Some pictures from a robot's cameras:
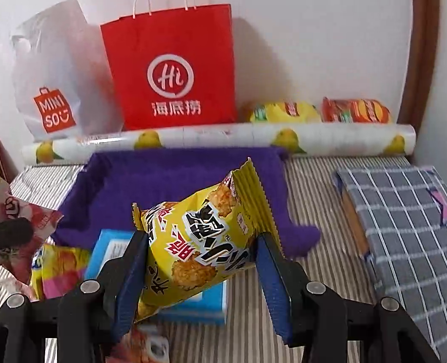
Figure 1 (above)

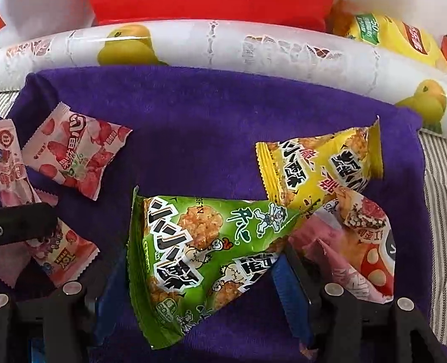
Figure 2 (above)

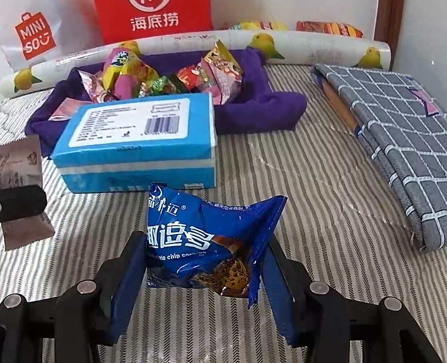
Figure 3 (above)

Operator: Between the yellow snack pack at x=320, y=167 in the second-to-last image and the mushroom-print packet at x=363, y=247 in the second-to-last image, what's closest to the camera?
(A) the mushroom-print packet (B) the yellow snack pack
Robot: A
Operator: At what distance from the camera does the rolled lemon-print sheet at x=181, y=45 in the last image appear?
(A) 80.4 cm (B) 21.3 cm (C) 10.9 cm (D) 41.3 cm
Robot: D
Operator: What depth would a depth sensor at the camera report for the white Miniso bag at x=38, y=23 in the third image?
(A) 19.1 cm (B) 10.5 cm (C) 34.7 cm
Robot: C
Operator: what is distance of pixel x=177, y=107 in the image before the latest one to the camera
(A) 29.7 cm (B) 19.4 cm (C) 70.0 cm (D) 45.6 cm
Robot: B
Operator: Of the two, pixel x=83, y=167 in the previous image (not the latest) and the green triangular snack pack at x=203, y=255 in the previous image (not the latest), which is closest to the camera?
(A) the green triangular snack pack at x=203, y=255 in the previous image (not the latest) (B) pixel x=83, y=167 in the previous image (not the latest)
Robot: A
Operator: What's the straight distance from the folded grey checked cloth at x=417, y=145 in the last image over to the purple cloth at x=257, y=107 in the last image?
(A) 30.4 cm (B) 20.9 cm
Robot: B
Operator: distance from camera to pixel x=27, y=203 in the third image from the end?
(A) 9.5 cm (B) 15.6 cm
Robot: B
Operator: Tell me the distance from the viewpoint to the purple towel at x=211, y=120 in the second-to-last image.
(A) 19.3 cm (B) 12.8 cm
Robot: A
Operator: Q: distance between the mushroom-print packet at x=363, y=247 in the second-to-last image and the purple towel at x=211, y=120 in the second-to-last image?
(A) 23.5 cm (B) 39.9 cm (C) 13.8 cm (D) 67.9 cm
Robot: C
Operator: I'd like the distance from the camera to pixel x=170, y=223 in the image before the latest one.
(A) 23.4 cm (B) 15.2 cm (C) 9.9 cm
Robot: C
